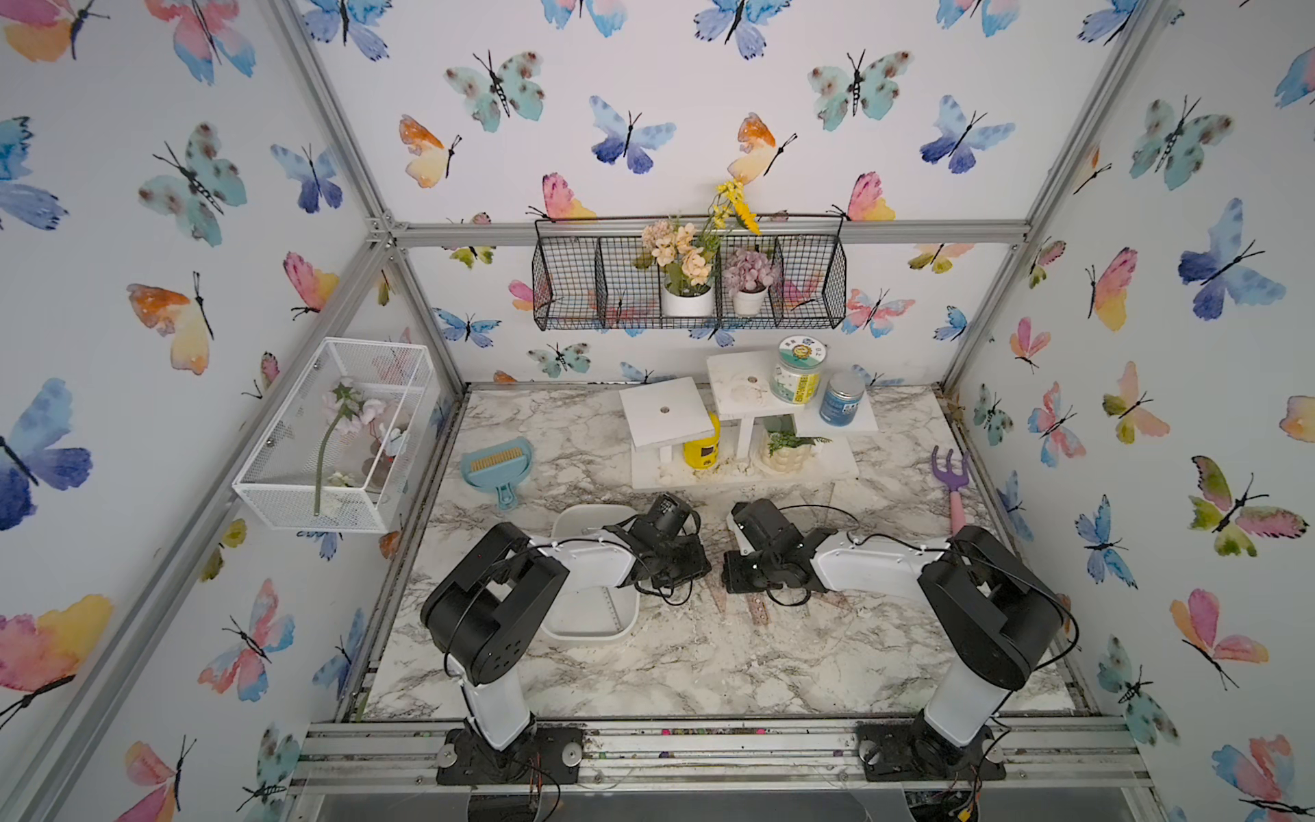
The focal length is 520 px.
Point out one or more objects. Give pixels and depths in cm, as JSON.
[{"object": "clear triangle ruler", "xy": [819, 502], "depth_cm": 104.1}, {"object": "sunflower seed jar", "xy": [796, 381], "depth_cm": 84.5}, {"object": "blue lidded jar", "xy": [844, 390], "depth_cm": 89.4}, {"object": "cream bubble plant pot", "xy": [786, 453], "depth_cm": 100.2}, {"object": "white tiered display stand", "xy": [735, 433], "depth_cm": 103.0}, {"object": "yellow can", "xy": [701, 454], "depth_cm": 102.1}]
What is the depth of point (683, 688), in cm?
81.7
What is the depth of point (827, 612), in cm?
89.6
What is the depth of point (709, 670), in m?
0.836
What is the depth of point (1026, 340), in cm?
100.0
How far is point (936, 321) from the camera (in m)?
1.138
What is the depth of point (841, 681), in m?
0.825
